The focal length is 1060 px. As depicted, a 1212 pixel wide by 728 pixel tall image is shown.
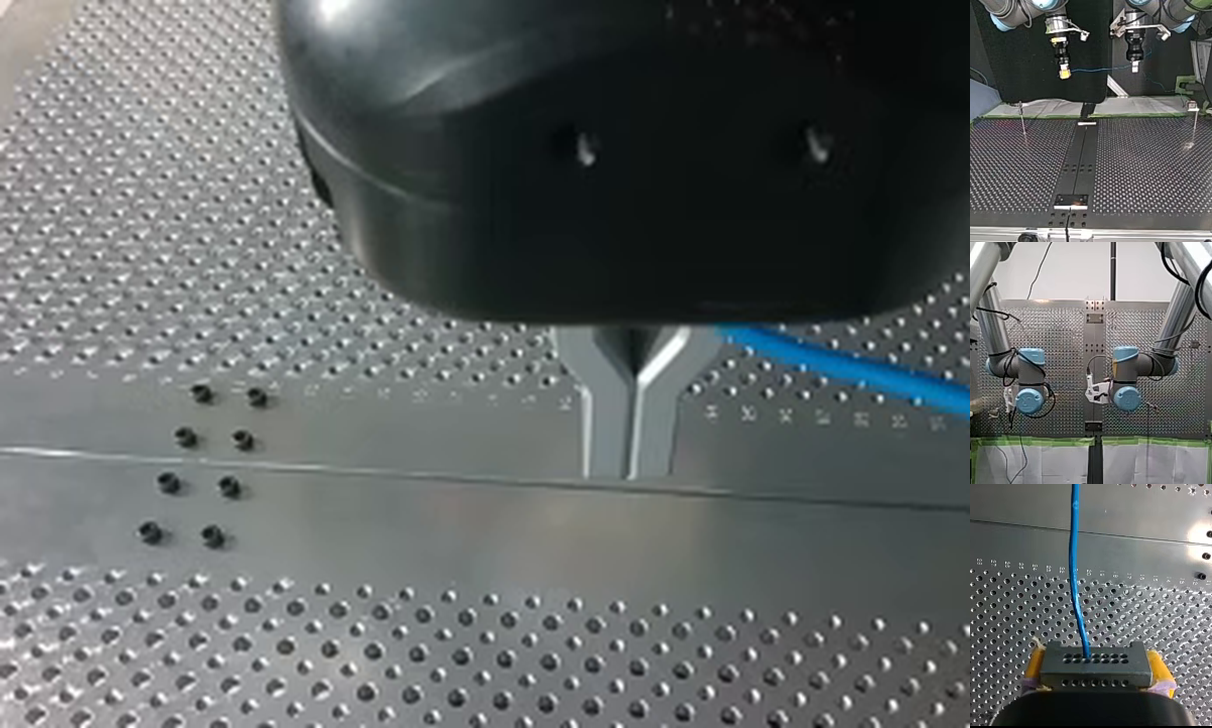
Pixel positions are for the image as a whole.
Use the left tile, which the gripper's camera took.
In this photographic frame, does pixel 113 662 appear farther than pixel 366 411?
No

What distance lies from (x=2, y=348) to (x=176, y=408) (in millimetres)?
114

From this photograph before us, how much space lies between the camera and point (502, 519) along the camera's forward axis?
52.5 centimetres

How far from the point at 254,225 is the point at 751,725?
425 millimetres

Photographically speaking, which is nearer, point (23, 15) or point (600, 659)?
point (600, 659)

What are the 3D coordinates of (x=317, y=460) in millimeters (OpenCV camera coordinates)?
(-87, 50, 554)

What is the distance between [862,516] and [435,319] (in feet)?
0.853

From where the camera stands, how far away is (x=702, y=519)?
521mm

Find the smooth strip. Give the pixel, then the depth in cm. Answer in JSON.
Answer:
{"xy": [404, 487], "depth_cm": 54.0}

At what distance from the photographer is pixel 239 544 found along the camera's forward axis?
1.709ft

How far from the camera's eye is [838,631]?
476mm

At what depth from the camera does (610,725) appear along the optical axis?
450 millimetres

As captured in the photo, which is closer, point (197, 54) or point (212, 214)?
point (212, 214)

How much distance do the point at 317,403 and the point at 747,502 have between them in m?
0.234

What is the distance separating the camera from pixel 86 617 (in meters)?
0.495

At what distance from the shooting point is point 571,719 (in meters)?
0.453

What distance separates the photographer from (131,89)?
0.787 m

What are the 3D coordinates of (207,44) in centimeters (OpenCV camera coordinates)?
(-20.6, -23.9, 82.5)
